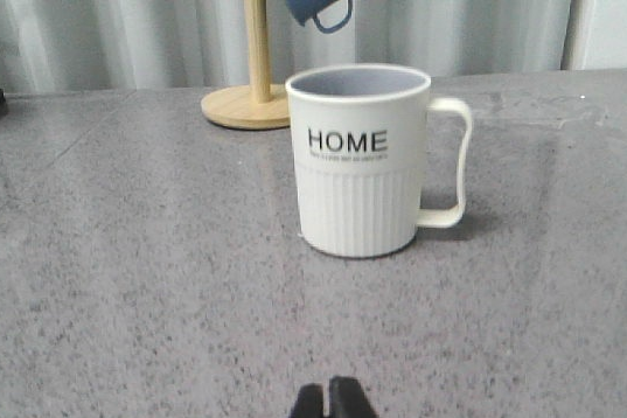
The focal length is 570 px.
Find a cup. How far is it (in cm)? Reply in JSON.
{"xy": [359, 116], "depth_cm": 30.4}
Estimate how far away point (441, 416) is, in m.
0.242
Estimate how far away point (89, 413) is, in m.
0.250
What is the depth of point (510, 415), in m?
0.242
